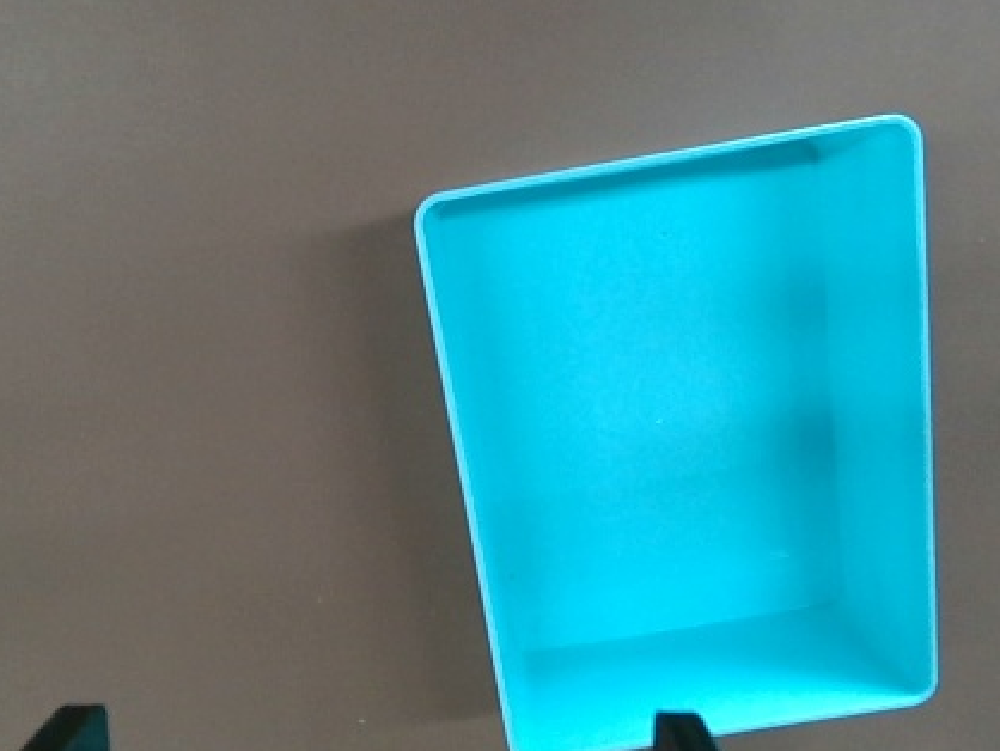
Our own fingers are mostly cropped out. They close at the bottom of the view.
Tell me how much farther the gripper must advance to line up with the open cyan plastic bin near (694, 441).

approx. 0.407 m

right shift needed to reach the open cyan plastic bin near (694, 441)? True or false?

true

